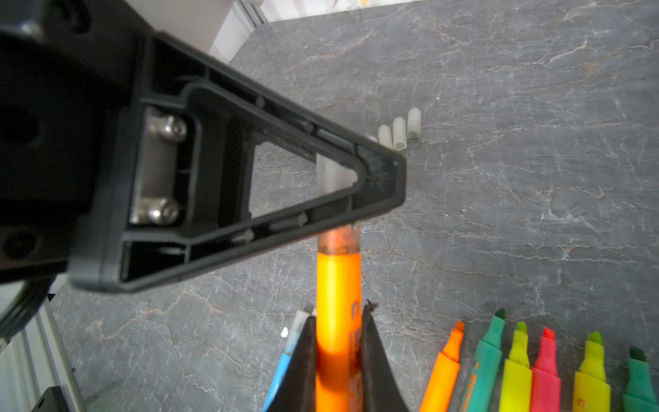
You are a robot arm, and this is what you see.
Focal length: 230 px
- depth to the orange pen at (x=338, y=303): 3.0 inches
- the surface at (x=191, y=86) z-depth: 2.4 inches
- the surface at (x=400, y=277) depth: 8.5 inches
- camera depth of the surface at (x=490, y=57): 11.2 inches
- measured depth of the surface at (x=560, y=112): 8.9 inches
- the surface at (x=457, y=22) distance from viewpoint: 13.1 inches
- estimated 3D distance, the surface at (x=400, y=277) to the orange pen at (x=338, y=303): 6.2 inches
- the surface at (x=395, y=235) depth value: 9.2 inches
